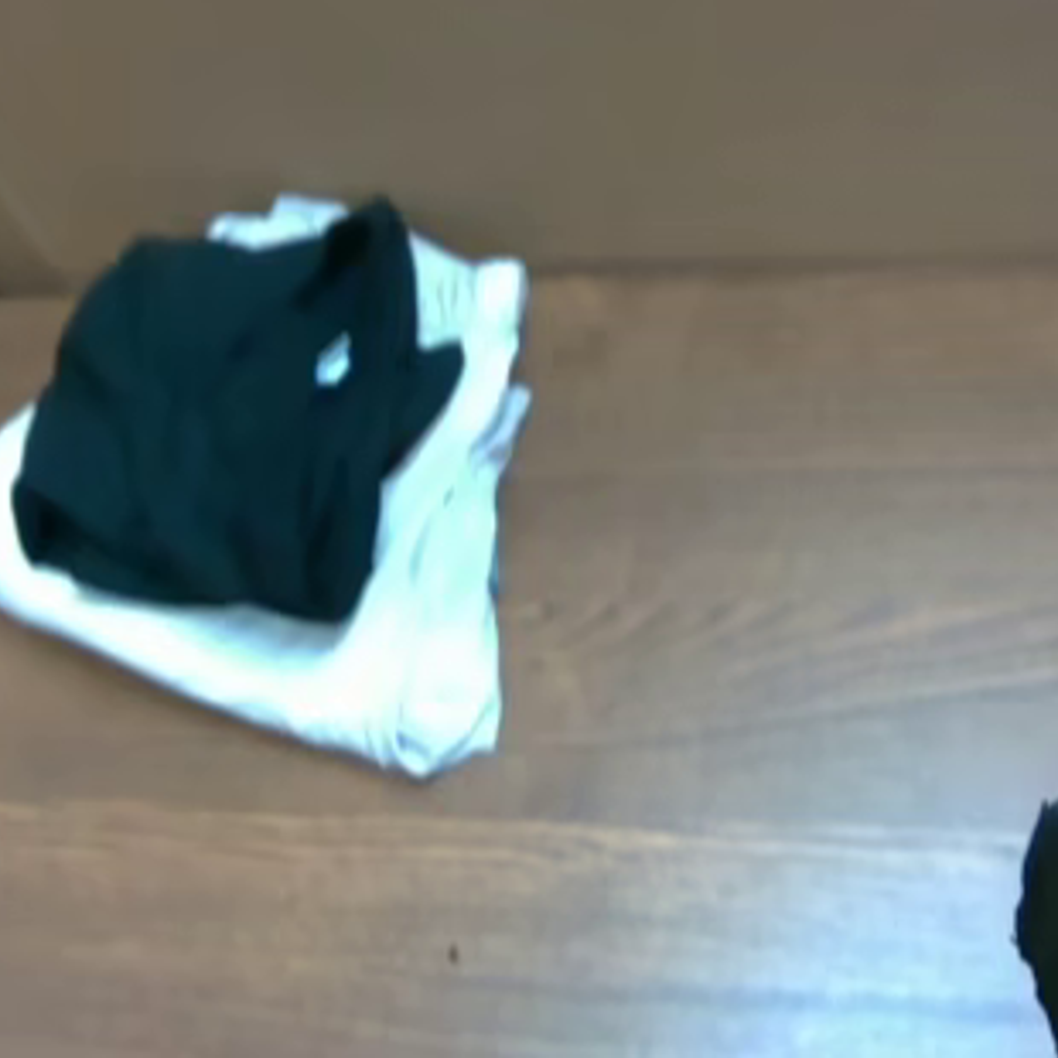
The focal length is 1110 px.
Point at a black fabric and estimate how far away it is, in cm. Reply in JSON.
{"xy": [206, 462], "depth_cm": 55.6}
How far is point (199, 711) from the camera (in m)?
0.601
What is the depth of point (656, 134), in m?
0.654
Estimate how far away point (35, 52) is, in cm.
63.8
